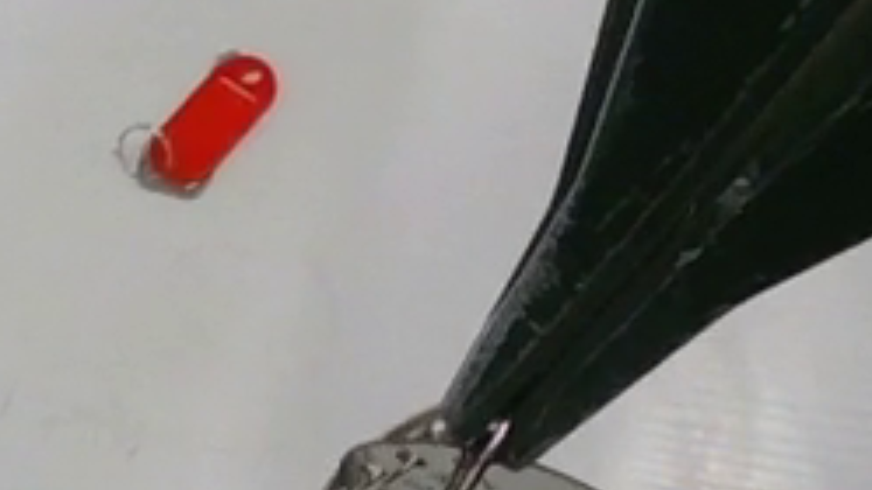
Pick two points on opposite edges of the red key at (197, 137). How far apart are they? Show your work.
Actual size ≈ 5.1 cm
Edges: (158, 182), (267, 59)
Apparent size = √((267 - 158)² + (182 - 59)²) = 164 px
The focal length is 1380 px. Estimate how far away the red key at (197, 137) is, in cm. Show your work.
Depth = focal length · actual size / apparent size = 1380 · 5.1 / 164 = 42.9 cm
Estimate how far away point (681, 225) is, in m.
0.131
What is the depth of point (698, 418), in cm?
36.8
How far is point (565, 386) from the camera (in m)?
0.149
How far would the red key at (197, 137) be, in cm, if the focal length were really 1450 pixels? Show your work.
Depth = focal length · actual size / apparent size = 1450 · 5.1 / 164 = 45.1 cm
